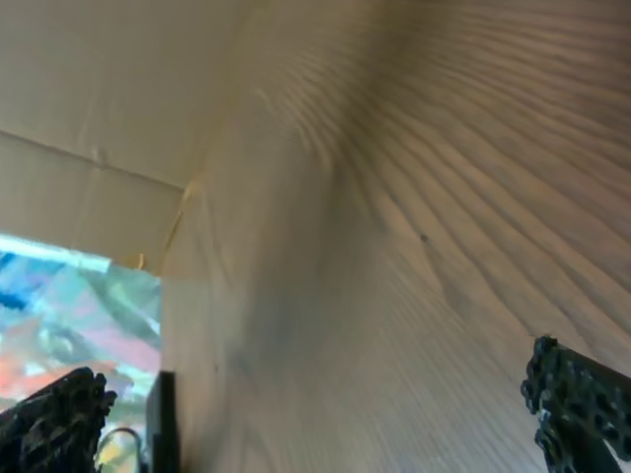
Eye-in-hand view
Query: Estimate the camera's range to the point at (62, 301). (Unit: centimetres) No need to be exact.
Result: 90 centimetres
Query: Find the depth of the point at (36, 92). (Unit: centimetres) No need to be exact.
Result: 69 centimetres
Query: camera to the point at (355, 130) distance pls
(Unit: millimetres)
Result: 335 millimetres
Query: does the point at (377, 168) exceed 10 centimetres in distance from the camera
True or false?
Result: true
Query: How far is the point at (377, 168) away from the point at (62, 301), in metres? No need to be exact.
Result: 0.87 metres
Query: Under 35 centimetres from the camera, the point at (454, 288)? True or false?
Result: true
